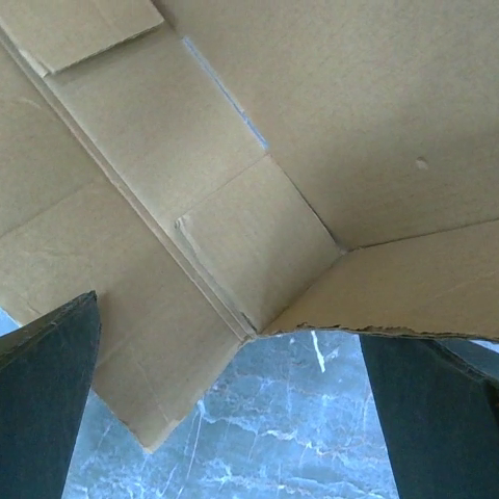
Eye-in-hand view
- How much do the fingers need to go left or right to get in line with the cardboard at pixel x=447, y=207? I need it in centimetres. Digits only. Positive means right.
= 6.9
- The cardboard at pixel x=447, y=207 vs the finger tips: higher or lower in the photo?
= higher
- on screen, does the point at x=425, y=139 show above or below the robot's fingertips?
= above
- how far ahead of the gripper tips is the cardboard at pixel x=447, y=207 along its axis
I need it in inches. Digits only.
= 0.7
